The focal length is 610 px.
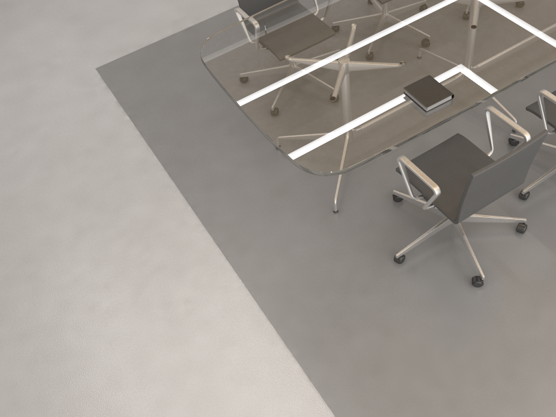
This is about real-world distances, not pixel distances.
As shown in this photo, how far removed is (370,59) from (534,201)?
1207mm

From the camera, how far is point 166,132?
4.09 meters

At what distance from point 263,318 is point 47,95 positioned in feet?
8.42

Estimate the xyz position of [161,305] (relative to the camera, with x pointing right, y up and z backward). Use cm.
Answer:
(-61, -52, -323)

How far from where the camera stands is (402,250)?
3.14 meters

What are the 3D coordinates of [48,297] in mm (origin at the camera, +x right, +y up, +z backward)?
(-1261, -490, -3361)

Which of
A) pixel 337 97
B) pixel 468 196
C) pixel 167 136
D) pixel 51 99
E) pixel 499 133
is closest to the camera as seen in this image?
pixel 468 196

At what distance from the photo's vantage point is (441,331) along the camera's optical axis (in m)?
2.91

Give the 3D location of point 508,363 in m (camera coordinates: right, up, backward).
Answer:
(1.06, -0.72, -2.76)

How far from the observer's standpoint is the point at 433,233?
10.4 ft

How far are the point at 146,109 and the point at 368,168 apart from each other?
1.64m

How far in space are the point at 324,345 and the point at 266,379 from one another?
0.33m

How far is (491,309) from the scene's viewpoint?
2.94 meters

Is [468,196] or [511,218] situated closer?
[468,196]

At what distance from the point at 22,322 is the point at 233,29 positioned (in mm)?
1980

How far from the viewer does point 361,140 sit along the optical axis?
9.15 feet

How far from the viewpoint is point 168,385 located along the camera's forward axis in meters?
2.93

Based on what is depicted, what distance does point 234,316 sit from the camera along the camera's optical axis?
3123mm

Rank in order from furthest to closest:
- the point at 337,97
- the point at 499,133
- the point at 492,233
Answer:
the point at 499,133 → the point at 492,233 → the point at 337,97

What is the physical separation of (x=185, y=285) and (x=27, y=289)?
905 mm

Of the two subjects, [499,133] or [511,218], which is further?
[499,133]

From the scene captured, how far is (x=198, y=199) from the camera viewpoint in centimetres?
367

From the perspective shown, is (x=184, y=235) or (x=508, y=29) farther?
(x=184, y=235)
